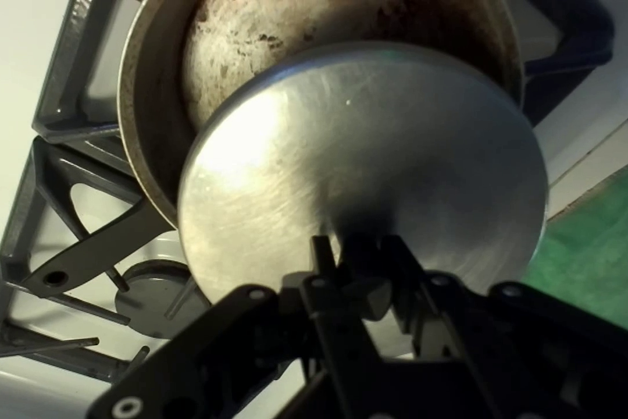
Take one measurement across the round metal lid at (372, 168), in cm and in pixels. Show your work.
True size ≈ 13.1 cm
Endpoints: (182, 176), (543, 162)
Apparent size = √((543 - 182)² + (176 - 162)²) = 361 px
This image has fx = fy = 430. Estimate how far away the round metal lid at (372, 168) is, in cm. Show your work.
Depth = focal length × true size / apparent size = 430 × 13.1 / 361 = 15.6 cm
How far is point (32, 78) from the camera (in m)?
0.256
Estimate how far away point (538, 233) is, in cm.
16.9
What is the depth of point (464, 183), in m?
0.158
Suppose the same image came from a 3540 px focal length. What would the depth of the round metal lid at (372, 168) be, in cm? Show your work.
Depth = focal length × true size / apparent size = 3540 × 13.1 / 361 = 128.5 cm
